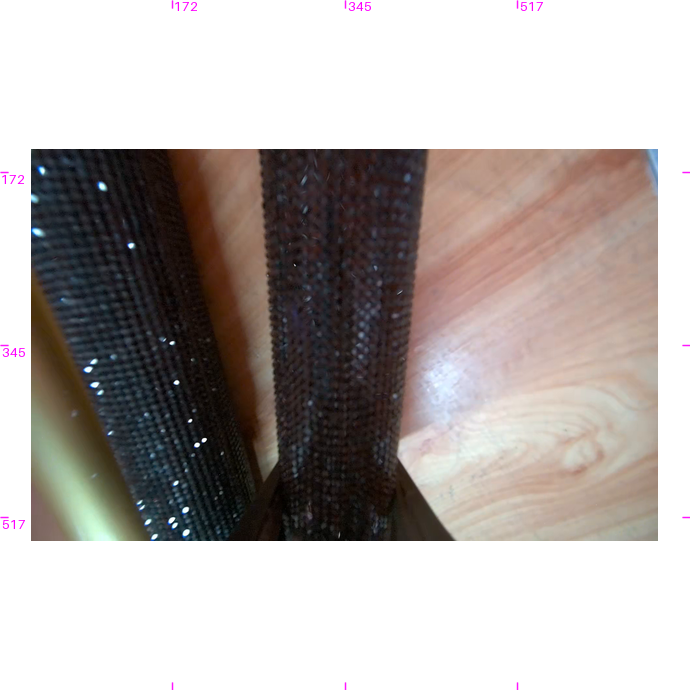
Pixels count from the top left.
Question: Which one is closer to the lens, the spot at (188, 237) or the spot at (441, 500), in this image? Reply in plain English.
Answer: Of the two, the spot at (188, 237) and the spot at (441, 500), the one nearest the camera is the spot at (188, 237).

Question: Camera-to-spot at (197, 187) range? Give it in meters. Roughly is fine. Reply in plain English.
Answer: The camera's distance to the spot at (197, 187) comes out to 0.08 m.

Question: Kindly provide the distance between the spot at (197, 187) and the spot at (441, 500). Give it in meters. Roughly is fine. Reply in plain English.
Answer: The distance separating the spot at (197, 187) and the spot at (441, 500) is roughly 0.17 m.

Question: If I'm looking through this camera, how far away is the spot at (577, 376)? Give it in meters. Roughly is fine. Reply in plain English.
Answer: The estimated depth of the spot at (577, 376) from the camera is 0.08 m.

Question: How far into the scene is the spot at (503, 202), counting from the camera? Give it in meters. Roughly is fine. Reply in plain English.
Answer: In camera coordinates, the spot at (503, 202) has a depth of 0.07 m.

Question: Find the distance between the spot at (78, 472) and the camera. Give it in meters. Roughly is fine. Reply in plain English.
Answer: The camera sees the spot at (78, 472) at a depth of 0.09 m.

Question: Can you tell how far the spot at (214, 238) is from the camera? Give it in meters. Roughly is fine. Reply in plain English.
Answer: From where the picture was taken, the spot at (214, 238) is about 0.09 m away.

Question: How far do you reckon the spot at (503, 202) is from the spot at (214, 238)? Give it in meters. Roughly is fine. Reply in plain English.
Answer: The real-world distance between the spot at (503, 202) and the spot at (214, 238) is approximately 0.10 m.

